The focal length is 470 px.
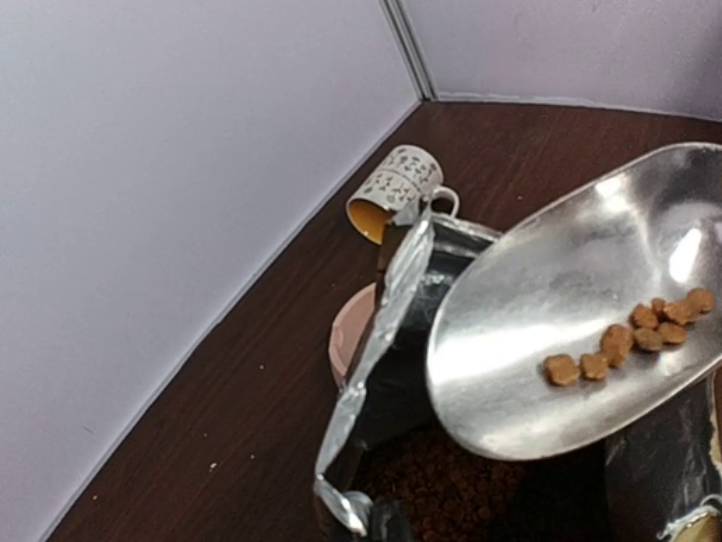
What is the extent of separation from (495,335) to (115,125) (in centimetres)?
58.4

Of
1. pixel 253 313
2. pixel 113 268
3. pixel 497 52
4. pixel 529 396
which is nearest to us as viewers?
pixel 529 396

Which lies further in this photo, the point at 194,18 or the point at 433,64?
the point at 433,64

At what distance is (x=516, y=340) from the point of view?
0.376ft

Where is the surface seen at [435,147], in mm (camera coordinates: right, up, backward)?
(125, 209, -769)

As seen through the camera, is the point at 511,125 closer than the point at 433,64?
Yes

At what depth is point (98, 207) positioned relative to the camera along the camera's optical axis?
1.774 ft

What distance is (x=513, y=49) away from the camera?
75.7 centimetres

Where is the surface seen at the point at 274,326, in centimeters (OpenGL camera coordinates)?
(-11.6, -7.4, -62.0)

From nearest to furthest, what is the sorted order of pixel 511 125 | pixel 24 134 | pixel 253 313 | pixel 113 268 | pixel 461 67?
1. pixel 24 134
2. pixel 113 268
3. pixel 253 313
4. pixel 511 125
5. pixel 461 67

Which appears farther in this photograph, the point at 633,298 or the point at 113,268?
the point at 113,268

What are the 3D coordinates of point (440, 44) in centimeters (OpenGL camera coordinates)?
(15.6, 44.7, -84.5)

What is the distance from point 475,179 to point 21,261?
62.7 centimetres

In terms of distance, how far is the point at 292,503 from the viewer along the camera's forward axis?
0.425m

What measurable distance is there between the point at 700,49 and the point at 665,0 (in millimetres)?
91

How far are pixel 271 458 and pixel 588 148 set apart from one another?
58.6cm

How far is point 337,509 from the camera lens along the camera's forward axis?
8.0cm

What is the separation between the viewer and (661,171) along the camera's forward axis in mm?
115

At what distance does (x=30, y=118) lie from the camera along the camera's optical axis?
0.450 meters

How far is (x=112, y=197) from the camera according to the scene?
552 mm

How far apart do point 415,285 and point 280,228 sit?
648mm

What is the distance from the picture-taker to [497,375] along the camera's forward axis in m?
0.111

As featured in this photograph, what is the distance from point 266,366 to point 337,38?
56.6cm
